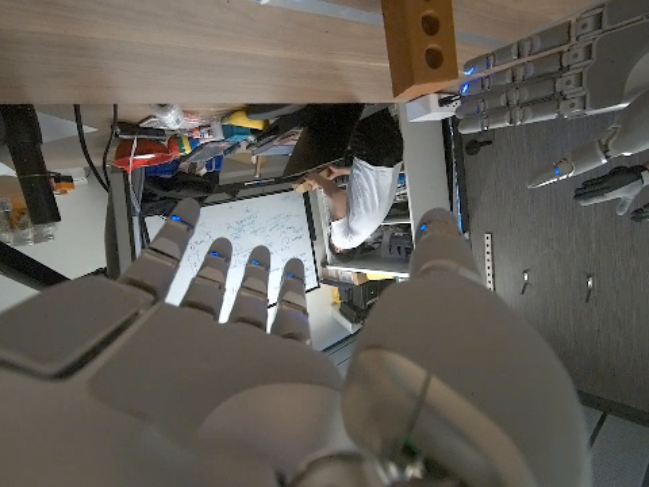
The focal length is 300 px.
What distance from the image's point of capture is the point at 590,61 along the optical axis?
296 millimetres

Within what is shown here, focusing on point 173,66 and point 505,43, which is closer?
point 173,66

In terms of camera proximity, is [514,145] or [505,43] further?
[514,145]

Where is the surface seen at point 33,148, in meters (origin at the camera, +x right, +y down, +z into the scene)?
(-0.418, -0.126, 0.407)

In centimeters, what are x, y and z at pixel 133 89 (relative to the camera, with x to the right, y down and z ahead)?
(-26.3, -19.4, 39.9)

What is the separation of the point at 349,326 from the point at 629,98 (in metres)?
2.291

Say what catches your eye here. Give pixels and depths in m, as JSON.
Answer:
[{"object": "whiteboard", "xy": [234, 226], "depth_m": 1.938}]

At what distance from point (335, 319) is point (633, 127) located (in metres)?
2.488

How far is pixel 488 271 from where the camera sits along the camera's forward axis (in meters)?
1.908

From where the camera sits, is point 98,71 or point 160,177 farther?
point 160,177

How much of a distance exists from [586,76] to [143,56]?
0.449 meters

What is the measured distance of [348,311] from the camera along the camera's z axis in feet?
8.028

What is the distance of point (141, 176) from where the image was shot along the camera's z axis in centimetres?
127.2

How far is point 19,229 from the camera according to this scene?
41.64 inches

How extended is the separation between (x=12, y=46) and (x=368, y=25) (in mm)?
371

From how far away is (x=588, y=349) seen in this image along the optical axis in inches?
62.43

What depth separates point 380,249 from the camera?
2186 mm

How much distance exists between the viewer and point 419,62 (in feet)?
0.981
